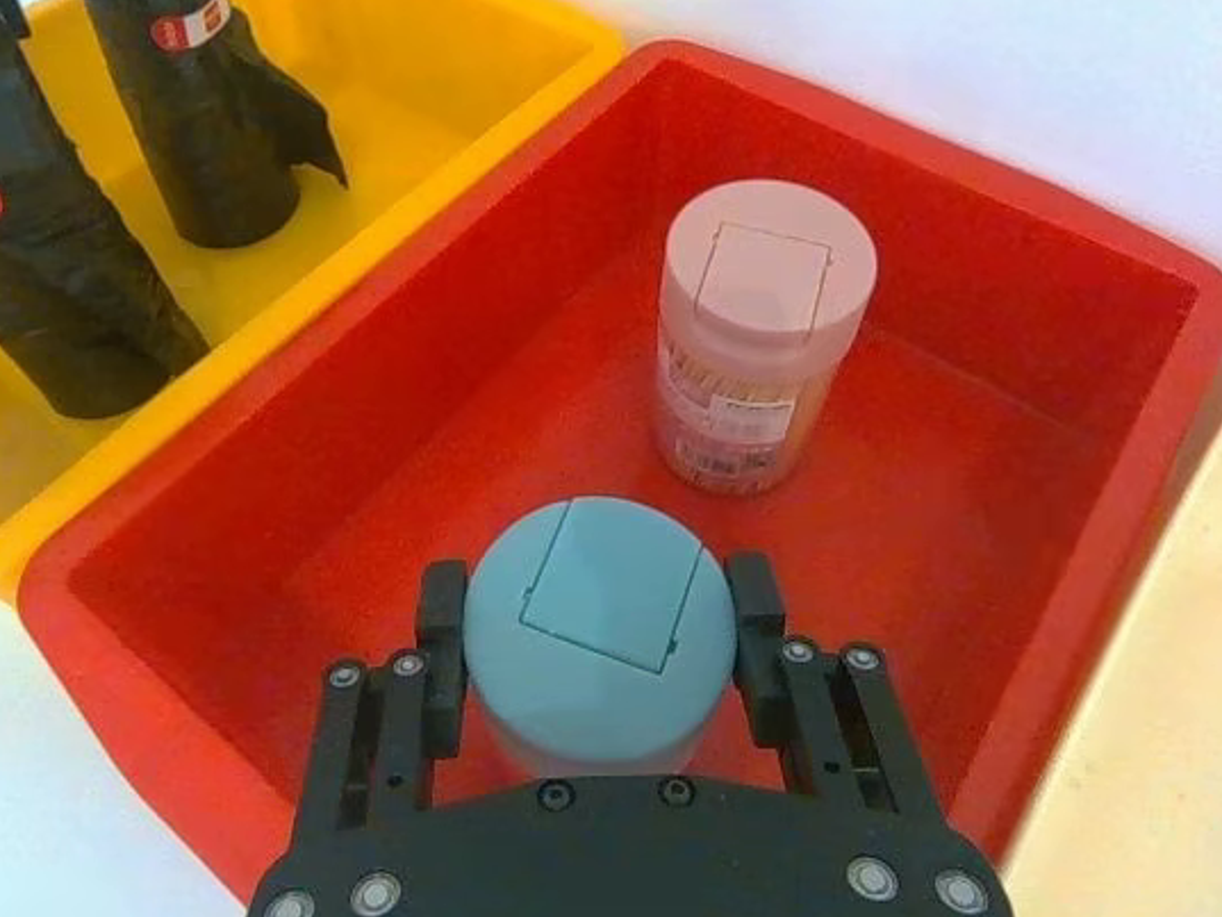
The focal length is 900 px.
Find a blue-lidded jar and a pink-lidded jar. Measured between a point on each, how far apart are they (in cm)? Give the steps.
Blue-lidded jar: at (597, 610), depth ~ 14.8 cm
Pink-lidded jar: at (763, 335), depth ~ 19.9 cm
Offset across the image ~ 6.3 cm
Depth offset = 19.9 - 14.8 = 5.1 cm
Total distance = sqrt(offset across the image**2 + depth offset**2) = sqrt(6.3**2 + 5.1**2) = 8.1 cm
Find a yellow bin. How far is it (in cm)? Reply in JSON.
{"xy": [424, 53], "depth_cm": 33.7}
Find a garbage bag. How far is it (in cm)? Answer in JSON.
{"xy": [174, 76], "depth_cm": 26.4}
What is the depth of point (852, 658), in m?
0.140
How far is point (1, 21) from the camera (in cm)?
18.8
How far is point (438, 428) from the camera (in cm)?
27.3
